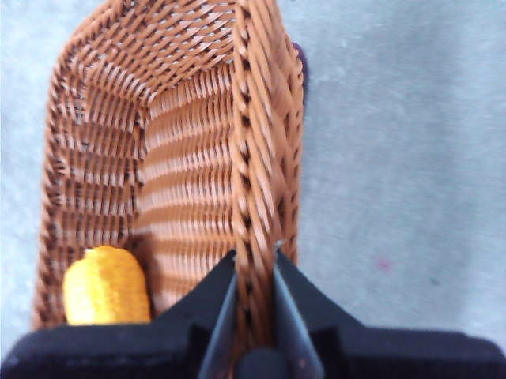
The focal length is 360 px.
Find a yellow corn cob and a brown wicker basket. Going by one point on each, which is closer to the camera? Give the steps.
Yellow corn cob: pixel (104, 284), depth ≈ 19.8 cm
Brown wicker basket: pixel (175, 128), depth ≈ 24.1 cm
Compare the depths: 19.8 < 24.1
Closer: yellow corn cob
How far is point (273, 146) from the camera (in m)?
0.117
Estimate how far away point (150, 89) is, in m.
0.261
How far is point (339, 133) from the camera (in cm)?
32.0
